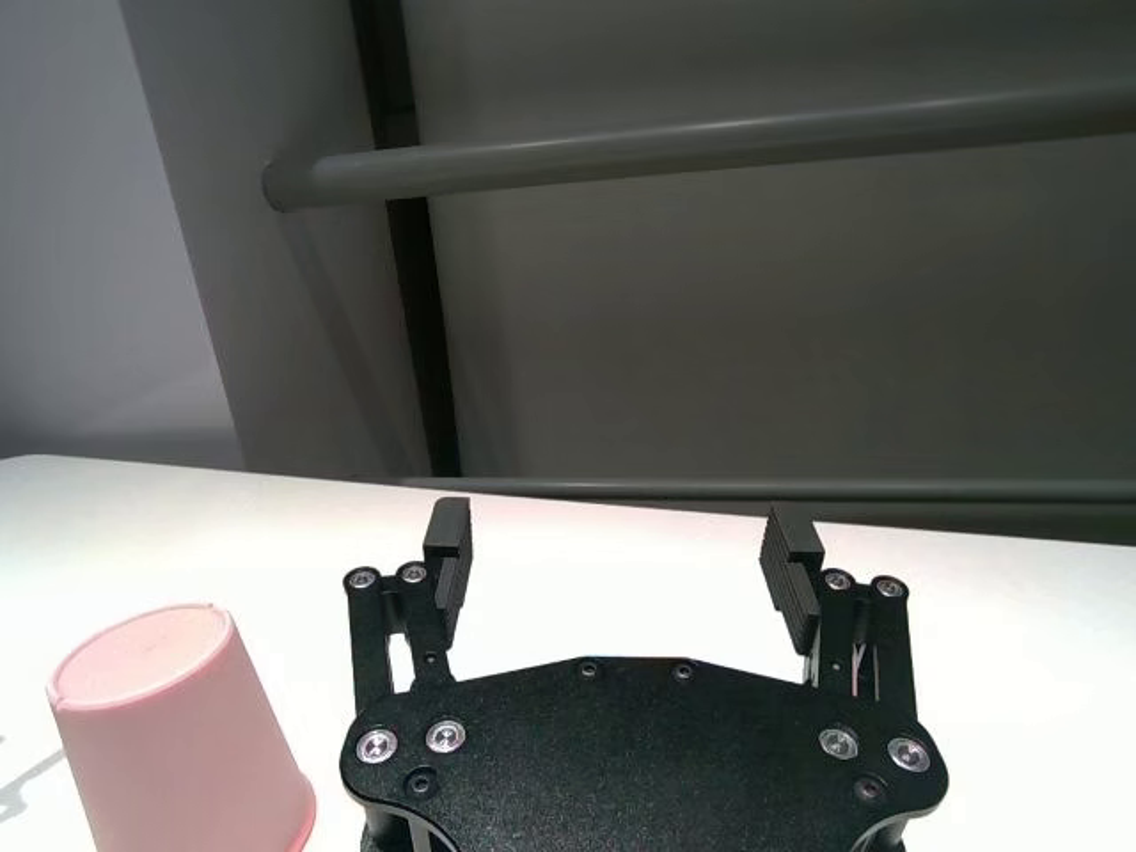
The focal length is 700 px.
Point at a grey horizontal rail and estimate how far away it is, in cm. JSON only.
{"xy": [1103, 107], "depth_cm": 51.9}
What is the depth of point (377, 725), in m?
0.111
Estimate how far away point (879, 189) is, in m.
0.757
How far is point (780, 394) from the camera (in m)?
0.869
